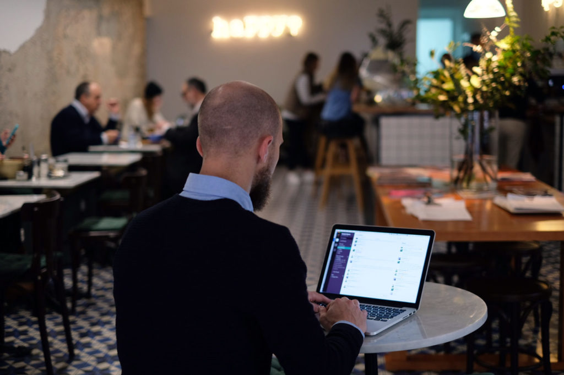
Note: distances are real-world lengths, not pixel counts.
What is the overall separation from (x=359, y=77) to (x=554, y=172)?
2966mm

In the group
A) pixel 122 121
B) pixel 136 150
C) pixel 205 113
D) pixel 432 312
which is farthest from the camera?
pixel 122 121

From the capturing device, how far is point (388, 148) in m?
7.12

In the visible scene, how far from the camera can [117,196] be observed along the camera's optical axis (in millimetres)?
5578

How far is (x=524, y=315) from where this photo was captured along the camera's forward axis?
10.0 ft

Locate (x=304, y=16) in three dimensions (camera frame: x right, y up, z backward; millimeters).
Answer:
(395, 2957, -11539)

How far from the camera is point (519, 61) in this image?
3525 millimetres

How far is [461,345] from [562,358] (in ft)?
1.93

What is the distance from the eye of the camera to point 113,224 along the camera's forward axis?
468 centimetres

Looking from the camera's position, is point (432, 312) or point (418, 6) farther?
point (418, 6)

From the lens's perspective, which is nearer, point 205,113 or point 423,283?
point 205,113

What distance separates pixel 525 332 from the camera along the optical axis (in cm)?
374

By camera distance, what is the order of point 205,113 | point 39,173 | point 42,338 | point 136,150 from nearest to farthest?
point 205,113, point 42,338, point 39,173, point 136,150

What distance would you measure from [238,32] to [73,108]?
6.00m

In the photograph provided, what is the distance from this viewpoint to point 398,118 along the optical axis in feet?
23.2

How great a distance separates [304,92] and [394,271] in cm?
815

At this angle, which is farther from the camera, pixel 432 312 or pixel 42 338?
pixel 42 338

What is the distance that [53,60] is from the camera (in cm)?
689

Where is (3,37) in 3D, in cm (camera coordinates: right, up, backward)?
(-229, 123, -548)

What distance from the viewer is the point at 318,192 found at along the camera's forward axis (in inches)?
351

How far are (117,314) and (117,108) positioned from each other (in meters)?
6.29

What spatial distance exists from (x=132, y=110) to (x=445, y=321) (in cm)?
766

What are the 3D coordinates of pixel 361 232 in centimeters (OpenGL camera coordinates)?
(23, -13, -197)
